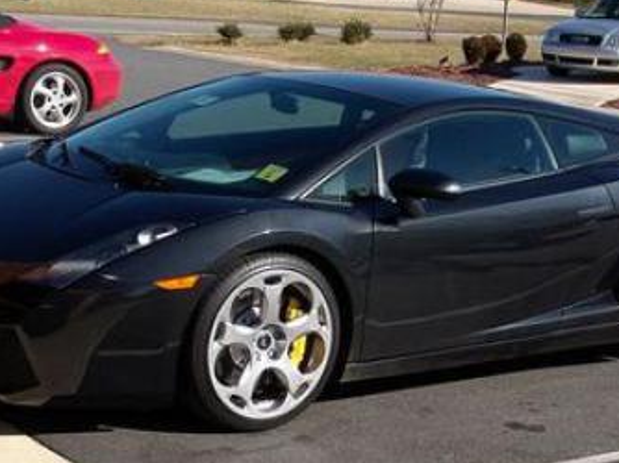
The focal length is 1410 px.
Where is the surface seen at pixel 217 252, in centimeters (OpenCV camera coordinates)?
(-33, 8, 514)

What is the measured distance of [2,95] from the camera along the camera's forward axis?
1311cm

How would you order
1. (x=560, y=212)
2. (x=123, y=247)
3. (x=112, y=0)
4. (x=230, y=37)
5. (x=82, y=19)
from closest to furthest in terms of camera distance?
(x=123, y=247)
(x=560, y=212)
(x=230, y=37)
(x=82, y=19)
(x=112, y=0)

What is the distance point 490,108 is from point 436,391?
4.15 ft

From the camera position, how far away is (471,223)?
5823mm

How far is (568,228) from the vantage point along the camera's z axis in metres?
6.11

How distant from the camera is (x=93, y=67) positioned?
13.6 metres

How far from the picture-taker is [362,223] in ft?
18.1

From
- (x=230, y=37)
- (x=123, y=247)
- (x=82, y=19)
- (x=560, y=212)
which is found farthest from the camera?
(x=82, y=19)

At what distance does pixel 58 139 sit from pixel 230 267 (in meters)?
1.66

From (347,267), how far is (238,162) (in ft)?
2.22

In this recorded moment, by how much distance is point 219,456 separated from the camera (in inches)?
201

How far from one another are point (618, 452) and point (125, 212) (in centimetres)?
210

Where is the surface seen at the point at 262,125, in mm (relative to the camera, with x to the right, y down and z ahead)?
(-203, -459, 6079)

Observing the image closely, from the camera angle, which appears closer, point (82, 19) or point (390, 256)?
point (390, 256)

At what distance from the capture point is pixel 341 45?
109 feet

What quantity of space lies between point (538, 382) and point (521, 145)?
1076 millimetres

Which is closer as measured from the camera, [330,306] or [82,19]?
[330,306]

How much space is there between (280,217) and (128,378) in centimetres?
83

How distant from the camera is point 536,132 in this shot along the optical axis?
6278 mm

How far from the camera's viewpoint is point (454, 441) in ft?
17.8

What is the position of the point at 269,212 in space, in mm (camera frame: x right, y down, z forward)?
(-150, -73, 5316)
